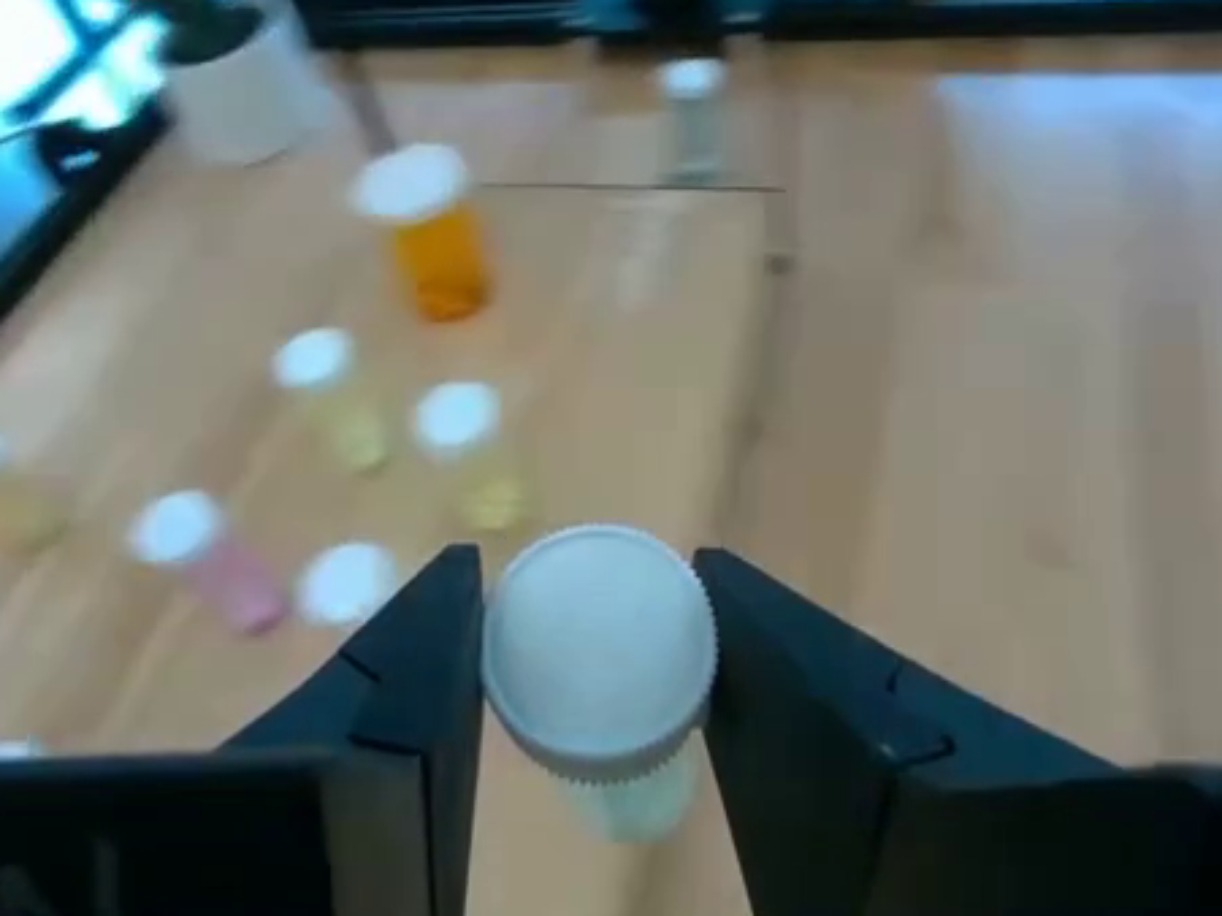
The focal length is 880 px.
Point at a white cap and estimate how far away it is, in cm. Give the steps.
Pixel: (410, 185)
Endpoints: (354, 204), (465, 167)
Size in pixels = sqrt((465 - 354)**2 + (204 - 167)**2) = 117 px
True size ~ 4.8 cm
Distance = focal length * true size / size in pixels = 880 * 4.8 / 117 = 36.1 cm
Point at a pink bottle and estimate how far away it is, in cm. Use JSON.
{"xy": [182, 540], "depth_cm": 28.1}
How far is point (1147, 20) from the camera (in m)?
0.48
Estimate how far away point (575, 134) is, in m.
0.54
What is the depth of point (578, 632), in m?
0.10
